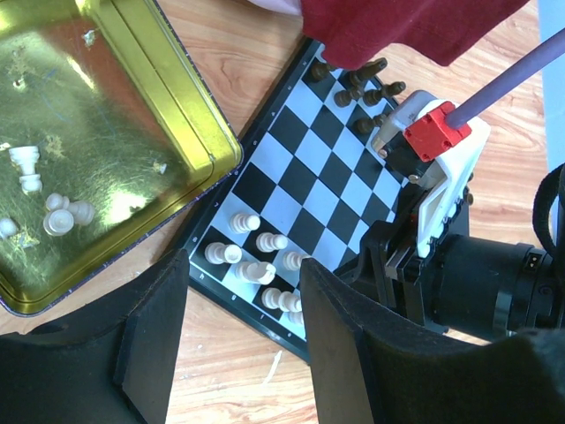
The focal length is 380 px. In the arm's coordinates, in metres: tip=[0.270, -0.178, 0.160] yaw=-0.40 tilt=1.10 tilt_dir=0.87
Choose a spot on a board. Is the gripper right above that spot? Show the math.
Board: pixel (312, 181)
Spot straight below the gripper: (143, 264)
Error right in the image ~ 0.141 m
Error up in the image ~ 0.077 m
Image right, in the arm's axes = (cos(yaw), sin(yaw)) = (cos(-0.40), sin(-0.40)) = (0.921, -0.389)
Image up, in the arm's axes = (-sin(yaw), cos(yaw)) = (0.389, 0.921)
Move = error right * image right + error up * image up = 0.141 * (0.921, -0.389) + 0.077 * (0.389, 0.921) = (0.160, 0.016) m
Target = tip + move = (0.270, -0.178) + (0.160, 0.016) = (0.430, -0.162) m
Distance to move = sqrt(0.160**2 + 0.016**2) = 0.161 m
Lined up (within 0.02 m)? 0.161 >= 0.02, so no
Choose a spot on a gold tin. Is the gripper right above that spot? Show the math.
Gold tin: pixel (63, 75)
Spot straight below the gripper: (143, 264)
Error right in the image ~ -0.066 m
Error up in the image ~ 0.124 m
Image right, in the arm's axes = (cos(yaw), sin(yaw)) = (cos(-0.40), sin(-0.40)) = (0.921, -0.389)
Image up, in the arm's axes = (-sin(yaw), cos(yaw)) = (0.389, 0.921)
Move = error right * image right + error up * image up = -0.066 * (0.921, -0.389) + 0.124 * (0.389, 0.921) = (-0.013, 0.140) m
Target = tip + move = (0.270, -0.178) + (-0.013, 0.140) = (0.257, -0.038) m
Distance to move = sqrt((-0.013)**2 + 0.140**2) = 0.141 m
Lined up (within 0.02 m)? 0.141 >= 0.02, so no
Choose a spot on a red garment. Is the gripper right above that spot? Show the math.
Red garment: pixel (440, 26)
Spot straight below the gripper: (143, 264)
Error right in the image ~ 0.144 m
Error up in the image ~ 0.155 m
Image right, in the arm's axes = (cos(yaw), sin(yaw)) = (cos(-0.40), sin(-0.40)) = (0.921, -0.389)
Image up, in the arm's axes = (-sin(yaw), cos(yaw)) = (0.389, 0.921)
Move = error right * image right + error up * image up = 0.144 * (0.921, -0.389) + 0.155 * (0.389, 0.921) = (0.193, 0.087) m
Target = tip + move = (0.270, -0.178) + (0.193, 0.087) = (0.463, -0.091) m
Distance to move = sqrt(0.193**2 + 0.087**2) = 0.212 m
Lined up (within 0.02 m)? 0.212 >= 0.02, so no
